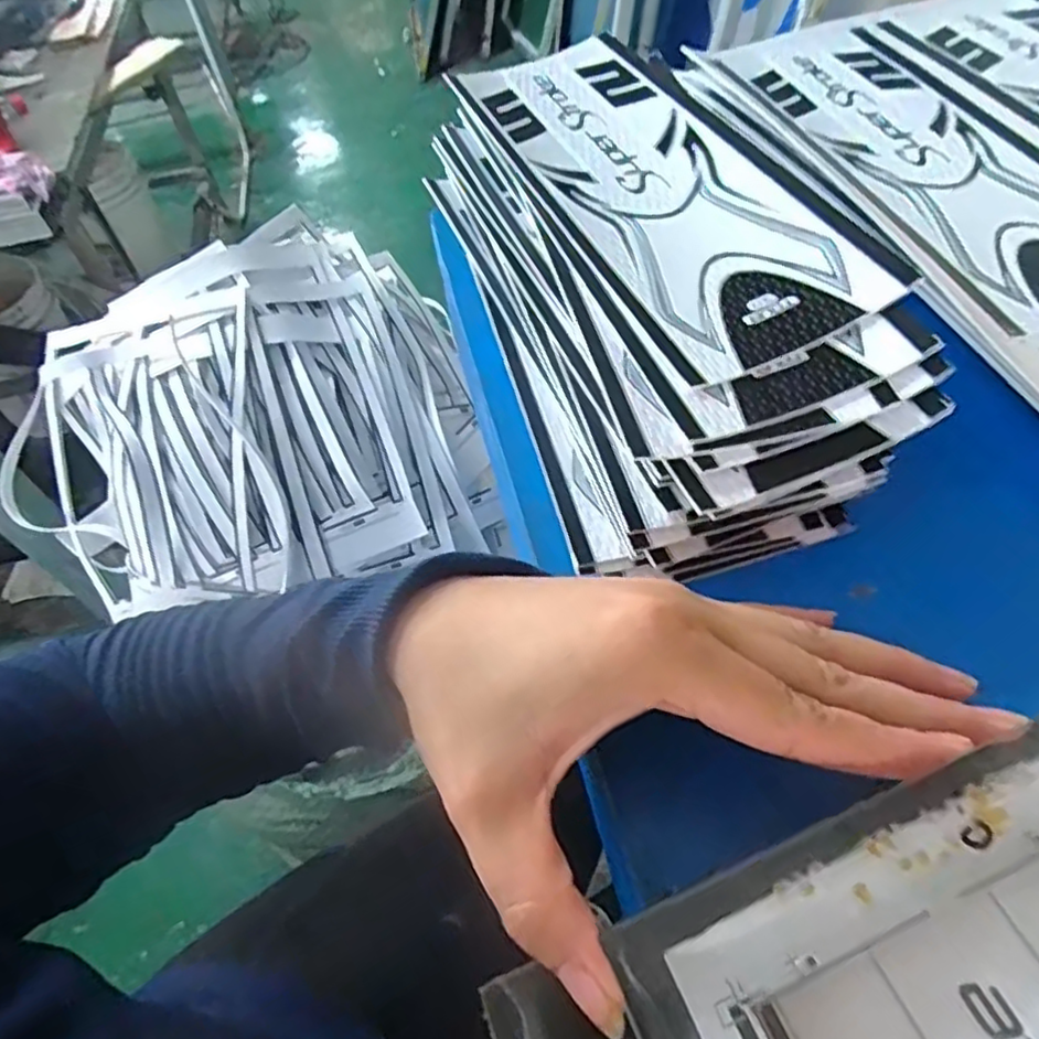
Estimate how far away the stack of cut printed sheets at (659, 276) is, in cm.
33.1
